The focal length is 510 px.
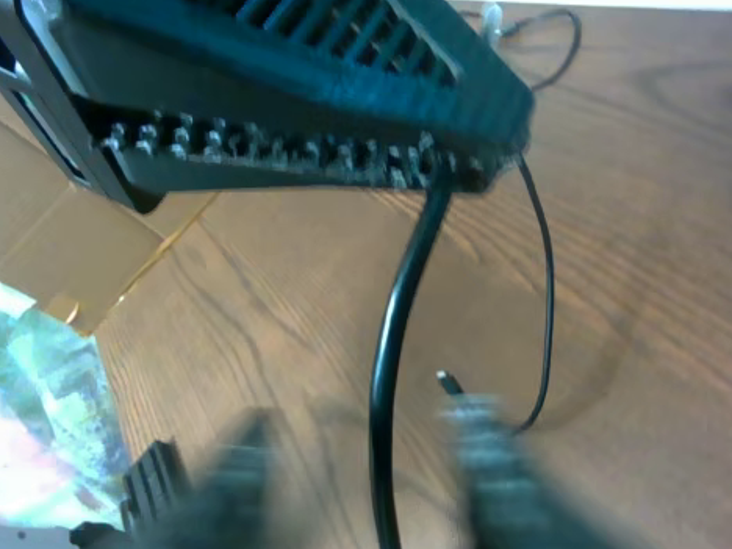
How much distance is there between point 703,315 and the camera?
1.216 feet

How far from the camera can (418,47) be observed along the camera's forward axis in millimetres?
89

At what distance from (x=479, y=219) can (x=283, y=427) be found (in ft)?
0.967

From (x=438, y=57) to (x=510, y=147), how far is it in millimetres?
21

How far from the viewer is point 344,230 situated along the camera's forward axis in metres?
0.636

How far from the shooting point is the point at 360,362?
513mm

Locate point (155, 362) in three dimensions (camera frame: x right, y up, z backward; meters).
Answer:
(-0.296, -0.123, -0.704)

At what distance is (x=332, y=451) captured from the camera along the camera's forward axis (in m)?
0.475

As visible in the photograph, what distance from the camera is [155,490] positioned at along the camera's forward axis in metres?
0.537

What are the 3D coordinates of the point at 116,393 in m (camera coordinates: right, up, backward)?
(-0.358, -0.171, -0.716)

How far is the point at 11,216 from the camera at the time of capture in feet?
2.347

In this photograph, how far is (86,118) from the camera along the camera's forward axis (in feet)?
0.304

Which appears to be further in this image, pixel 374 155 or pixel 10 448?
pixel 10 448

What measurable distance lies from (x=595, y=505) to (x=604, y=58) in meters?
0.458

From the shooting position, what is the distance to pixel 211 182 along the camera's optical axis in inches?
4.13

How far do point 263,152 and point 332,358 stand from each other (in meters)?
0.448

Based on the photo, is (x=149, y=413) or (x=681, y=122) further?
(x=149, y=413)

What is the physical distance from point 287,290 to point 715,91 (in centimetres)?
48.6

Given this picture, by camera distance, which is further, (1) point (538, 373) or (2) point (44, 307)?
(2) point (44, 307)

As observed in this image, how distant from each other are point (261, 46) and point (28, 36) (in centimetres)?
3.5

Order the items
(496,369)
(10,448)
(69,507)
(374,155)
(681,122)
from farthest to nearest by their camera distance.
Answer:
(69,507)
(10,448)
(681,122)
(496,369)
(374,155)

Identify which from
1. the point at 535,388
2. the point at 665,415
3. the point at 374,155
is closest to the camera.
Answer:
the point at 374,155

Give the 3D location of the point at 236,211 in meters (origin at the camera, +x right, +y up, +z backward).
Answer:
(-0.207, 0.100, -0.804)
